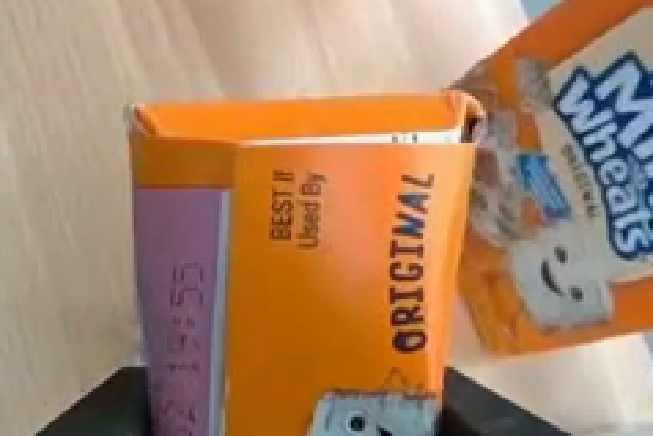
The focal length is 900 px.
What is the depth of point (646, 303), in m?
0.19
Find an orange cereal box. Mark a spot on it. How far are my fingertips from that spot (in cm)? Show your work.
Where the fingertips would meet: pixel (308, 418), depth ≈ 10.9 cm
Orange cereal box: pixel (300, 196), depth ≈ 8.6 cm
Forward = object depth − fingertip depth = 8.6 − 10.9 = -2.3 cm
Right of the fingertips ≈ -0.3 cm
Down from the fingertips ≈ -2.5 cm
Total distance = √(forward² + right² + down²) = √((-2.3)² + (-0.3)² + (-2.5)²) = 3.4 cm
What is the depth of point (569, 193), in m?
0.20
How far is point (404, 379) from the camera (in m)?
0.09
